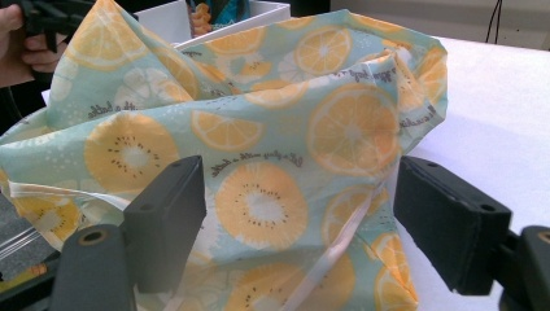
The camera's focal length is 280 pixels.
the depth at pixel (513, 60)? Answer: roughly 13.6 inches
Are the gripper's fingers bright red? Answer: No, the gripper's fingers are black.
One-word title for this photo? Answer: Fruit-print
Depth to the orange-and-kiwi print cloth bag at (273, 130), please. Answer: roughly 6.1 inches
Pixel (241, 144) or pixel (466, 132): which one is nearer the camera? Answer: pixel (241, 144)
How far away does pixel (238, 127) sit from the point where this was shot? Answer: roughly 6.0 inches
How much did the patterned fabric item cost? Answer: The photo can't tell me what the patterned fabric item cost.
